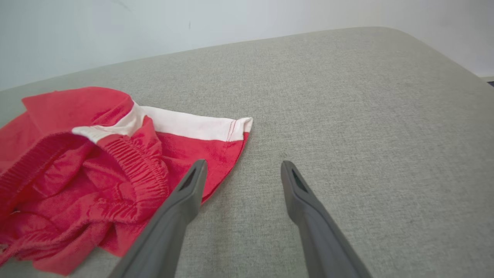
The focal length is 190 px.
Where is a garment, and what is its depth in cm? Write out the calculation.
Position in the image: (79, 156)
Edges: (105, 249), (130, 98)
Size in pixels = √((130 - 105)² + (249 - 98)²) = 153 px
True size ≈ 11.7 cm
Depth = focal length × true size / size in pixels = 190 × 11.7 / 153 = 14.5 cm
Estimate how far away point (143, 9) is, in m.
0.480
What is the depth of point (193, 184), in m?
0.085
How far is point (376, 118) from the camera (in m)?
0.179
